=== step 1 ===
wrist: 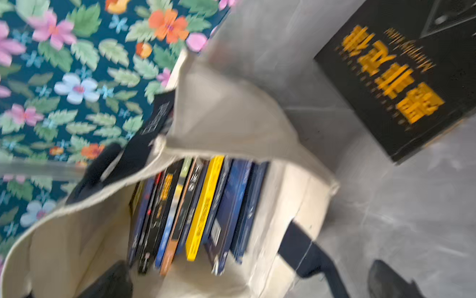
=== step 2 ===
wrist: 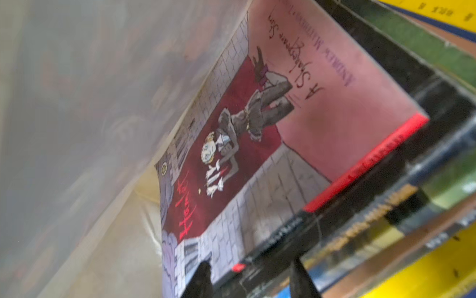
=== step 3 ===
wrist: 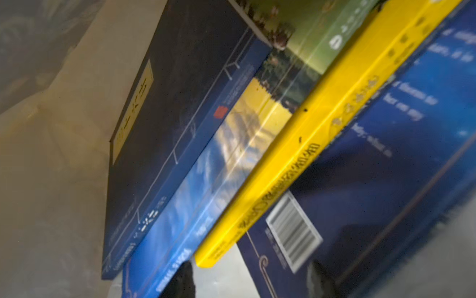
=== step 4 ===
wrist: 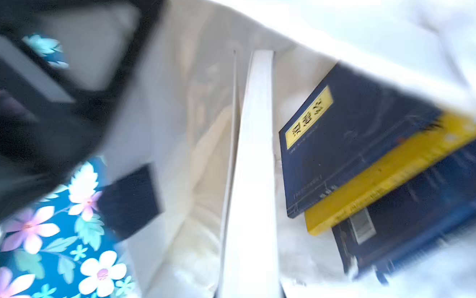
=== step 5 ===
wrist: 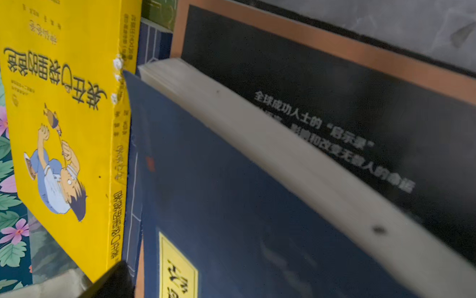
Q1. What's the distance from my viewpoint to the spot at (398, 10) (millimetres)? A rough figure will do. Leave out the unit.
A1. 98

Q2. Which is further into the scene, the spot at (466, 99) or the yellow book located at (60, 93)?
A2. yellow book located at (60, 93)

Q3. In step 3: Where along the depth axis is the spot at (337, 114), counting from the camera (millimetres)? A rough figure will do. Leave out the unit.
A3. 85

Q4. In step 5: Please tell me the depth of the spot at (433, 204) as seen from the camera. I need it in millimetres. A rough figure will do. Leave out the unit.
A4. 77

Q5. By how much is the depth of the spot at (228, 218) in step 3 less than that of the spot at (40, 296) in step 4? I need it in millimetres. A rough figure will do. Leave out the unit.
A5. 426

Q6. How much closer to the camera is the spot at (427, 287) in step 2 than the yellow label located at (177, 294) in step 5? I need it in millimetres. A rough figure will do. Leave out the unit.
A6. 22

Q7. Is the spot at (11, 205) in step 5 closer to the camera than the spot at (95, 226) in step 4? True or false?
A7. True.

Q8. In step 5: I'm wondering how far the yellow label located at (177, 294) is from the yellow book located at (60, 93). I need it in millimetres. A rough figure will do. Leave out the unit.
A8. 133

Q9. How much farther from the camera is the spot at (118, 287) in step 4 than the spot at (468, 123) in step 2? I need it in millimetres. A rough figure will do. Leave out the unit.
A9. 551

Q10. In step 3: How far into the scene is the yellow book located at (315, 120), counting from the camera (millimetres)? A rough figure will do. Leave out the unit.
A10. 87

